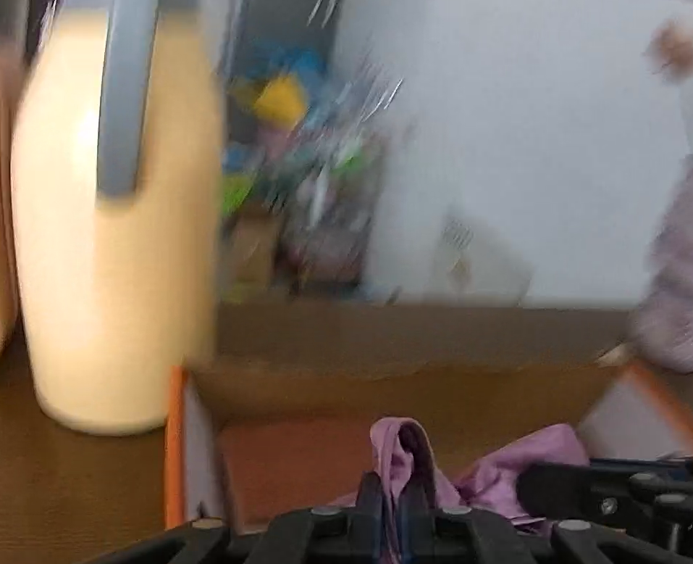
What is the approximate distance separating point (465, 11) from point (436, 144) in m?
0.428

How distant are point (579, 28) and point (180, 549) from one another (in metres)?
1.225

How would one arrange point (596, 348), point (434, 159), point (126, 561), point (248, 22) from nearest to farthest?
point (126, 561) → point (596, 348) → point (434, 159) → point (248, 22)

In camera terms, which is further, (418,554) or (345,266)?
(345,266)

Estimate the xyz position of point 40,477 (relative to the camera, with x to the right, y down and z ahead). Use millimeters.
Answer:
(-186, 109, 271)

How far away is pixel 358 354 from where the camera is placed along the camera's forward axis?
446 mm

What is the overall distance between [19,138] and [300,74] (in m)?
2.171

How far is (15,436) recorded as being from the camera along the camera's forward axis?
294mm

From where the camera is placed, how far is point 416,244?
1692 mm

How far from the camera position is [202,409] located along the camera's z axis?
0.293 m

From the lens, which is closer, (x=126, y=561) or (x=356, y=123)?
(x=126, y=561)

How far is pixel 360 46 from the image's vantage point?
2.272m

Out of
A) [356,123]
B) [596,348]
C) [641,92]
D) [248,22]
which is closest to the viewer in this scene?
[596,348]

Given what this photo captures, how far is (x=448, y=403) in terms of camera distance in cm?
34.4

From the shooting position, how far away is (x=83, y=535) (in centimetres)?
24.3

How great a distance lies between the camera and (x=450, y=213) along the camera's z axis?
150.7 centimetres

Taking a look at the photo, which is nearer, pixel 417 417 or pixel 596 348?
pixel 417 417

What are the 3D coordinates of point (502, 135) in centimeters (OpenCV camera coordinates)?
(38.2, -37.5, 128.5)

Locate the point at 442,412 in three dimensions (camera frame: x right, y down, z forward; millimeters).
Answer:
(63, 86, 346)

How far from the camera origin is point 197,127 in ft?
0.928

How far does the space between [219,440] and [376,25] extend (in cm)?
215.7

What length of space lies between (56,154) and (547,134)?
1.098 m

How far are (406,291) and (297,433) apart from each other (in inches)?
58.08
